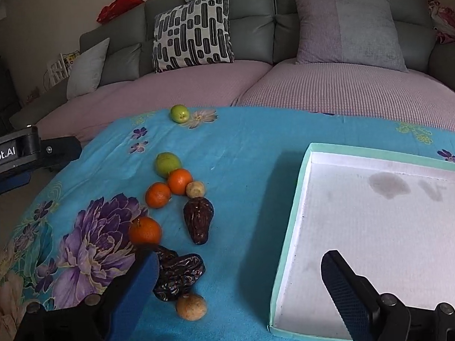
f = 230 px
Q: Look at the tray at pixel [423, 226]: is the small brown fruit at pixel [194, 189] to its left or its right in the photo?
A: Left
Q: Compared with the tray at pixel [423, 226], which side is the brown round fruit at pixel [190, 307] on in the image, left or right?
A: Left
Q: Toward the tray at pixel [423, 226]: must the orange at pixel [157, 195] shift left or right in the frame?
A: Right
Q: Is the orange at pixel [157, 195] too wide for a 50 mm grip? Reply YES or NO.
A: NO
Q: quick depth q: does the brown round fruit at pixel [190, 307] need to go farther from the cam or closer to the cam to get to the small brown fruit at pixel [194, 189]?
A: Farther
